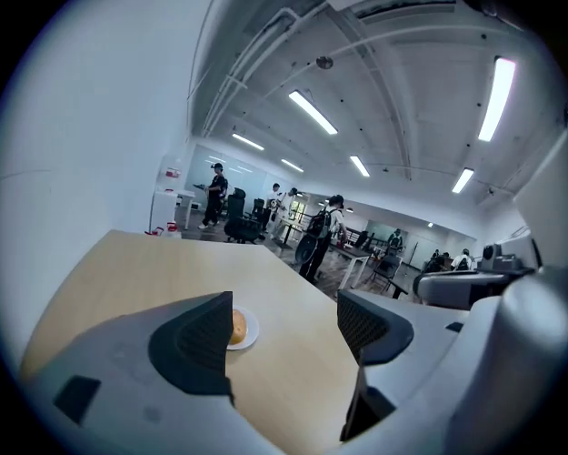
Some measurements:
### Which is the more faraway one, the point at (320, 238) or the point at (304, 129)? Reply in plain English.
From the camera's viewpoint, the farther of the point at (320, 238) and the point at (304, 129) is the point at (304, 129).

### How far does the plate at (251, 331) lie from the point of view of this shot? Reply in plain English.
Relative to the camera, the plate at (251, 331) sits at a depth of 1.0 feet.

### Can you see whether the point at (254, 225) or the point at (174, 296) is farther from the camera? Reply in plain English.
Ranking the point at (254, 225) and the point at (174, 296) by depth, the farther comes out as the point at (254, 225).

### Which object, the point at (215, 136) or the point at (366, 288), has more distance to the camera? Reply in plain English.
Given the point at (215, 136) and the point at (366, 288), the farther one from the lens is the point at (215, 136).

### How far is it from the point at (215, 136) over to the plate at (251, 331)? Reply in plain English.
The distance from the point at (215, 136) to the plate at (251, 331) is 18.5 feet.

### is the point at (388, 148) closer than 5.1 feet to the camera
nope

